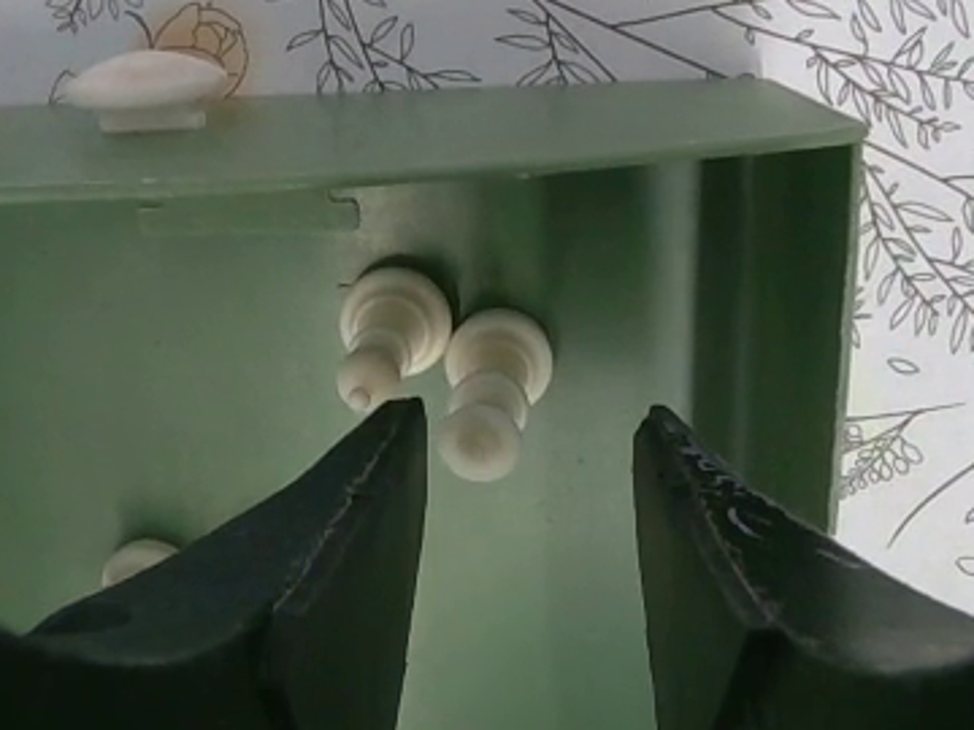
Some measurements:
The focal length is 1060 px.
Question: To drag the green tray @ column 215, row 144 toward the middle of the image, which side of it do you hold, right or left?
A: right B: left
Answer: A

Question: Pushed sideways the long way to the frame's border, which border does the green tray @ column 215, row 144 hit, right or left?
A: left B: right
Answer: B

